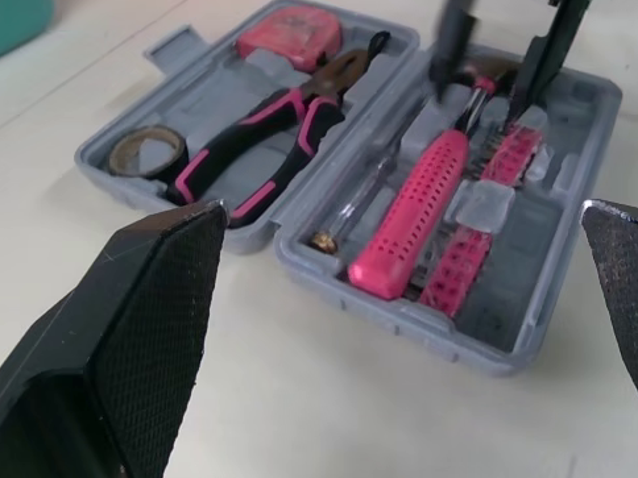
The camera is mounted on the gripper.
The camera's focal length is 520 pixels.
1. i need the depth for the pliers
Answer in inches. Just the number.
11.7
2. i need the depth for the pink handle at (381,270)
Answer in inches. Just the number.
8.7
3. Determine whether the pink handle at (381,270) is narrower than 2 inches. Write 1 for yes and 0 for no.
1
